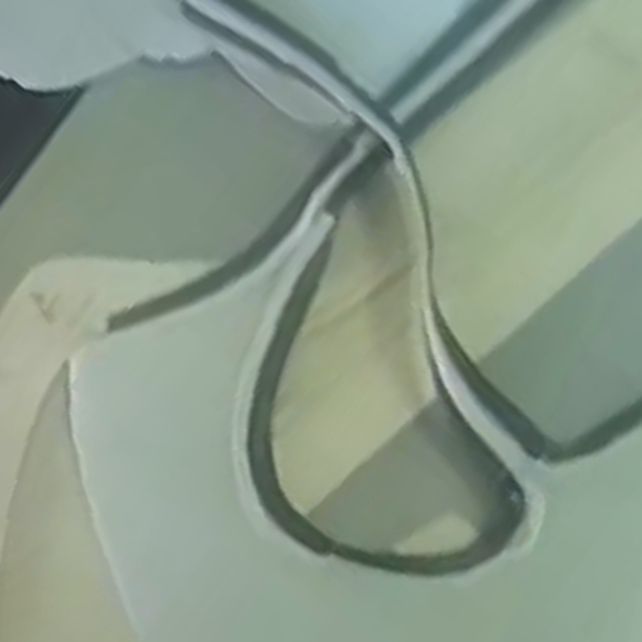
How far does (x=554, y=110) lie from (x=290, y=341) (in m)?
0.108

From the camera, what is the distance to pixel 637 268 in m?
0.381

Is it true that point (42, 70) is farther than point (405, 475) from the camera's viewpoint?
Yes

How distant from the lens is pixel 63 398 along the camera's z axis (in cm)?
37.2

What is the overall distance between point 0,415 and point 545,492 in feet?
0.502

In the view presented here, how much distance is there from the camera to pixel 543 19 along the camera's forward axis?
40.5 centimetres

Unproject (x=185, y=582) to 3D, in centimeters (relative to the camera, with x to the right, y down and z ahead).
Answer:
(-3.6, 7.1, 35.2)

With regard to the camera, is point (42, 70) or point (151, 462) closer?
point (151, 462)

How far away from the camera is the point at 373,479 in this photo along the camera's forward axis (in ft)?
1.192

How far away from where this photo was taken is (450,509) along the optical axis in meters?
0.358

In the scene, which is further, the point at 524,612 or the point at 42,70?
the point at 42,70

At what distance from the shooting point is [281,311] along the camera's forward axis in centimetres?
37.4

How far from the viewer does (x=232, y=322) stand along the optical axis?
0.375 metres

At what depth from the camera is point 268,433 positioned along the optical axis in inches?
14.45

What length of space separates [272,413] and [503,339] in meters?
0.069

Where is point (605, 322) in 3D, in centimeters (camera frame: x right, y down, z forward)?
(8.2, 0.1, 37.6)

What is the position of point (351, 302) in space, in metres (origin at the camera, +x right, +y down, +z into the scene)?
(0.009, -0.005, 0.377)

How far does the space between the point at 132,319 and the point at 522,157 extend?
0.125 metres

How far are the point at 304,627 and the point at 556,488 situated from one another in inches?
3.08

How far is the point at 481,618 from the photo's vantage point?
0.347 m

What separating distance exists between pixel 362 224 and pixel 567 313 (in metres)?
0.065
